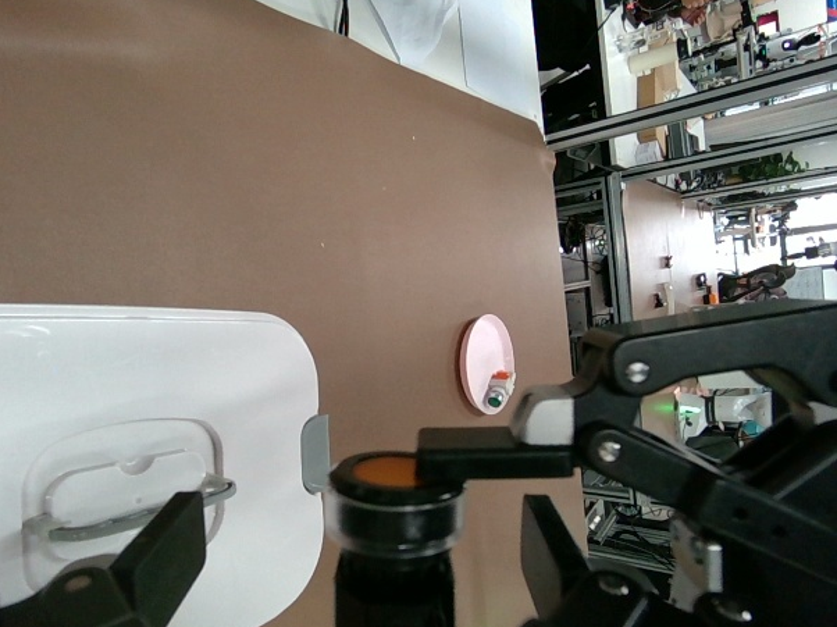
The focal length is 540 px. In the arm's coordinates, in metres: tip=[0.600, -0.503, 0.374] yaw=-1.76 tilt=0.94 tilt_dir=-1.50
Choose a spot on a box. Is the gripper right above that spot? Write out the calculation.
Box: at (114, 385)
Spot straight below the gripper: (62, 466)
Error right in the image ~ 0.026 m
Error up in the image ~ 0.045 m
Image right, in the arm's axes = (cos(yaw), sin(yaw)) = (cos(-1.76), sin(-1.76)) = (-0.188, -0.982)
Image up, in the arm's axes = (-sin(yaw), cos(yaw)) = (0.982, -0.188)
Move = error right * image right + error up * image up = 0.026 * (-0.188, -0.982) + 0.045 * (0.982, -0.188) = (0.039, -0.034) m
Goal = tip + move = (0.600, -0.503) + (0.039, -0.034) = (0.639, -0.537) m
Length of the move = sqrt(0.039**2 + (-0.034)**2) = 0.052 m
Lined up (within 0.02 m)? 0.052 >= 0.02, so no
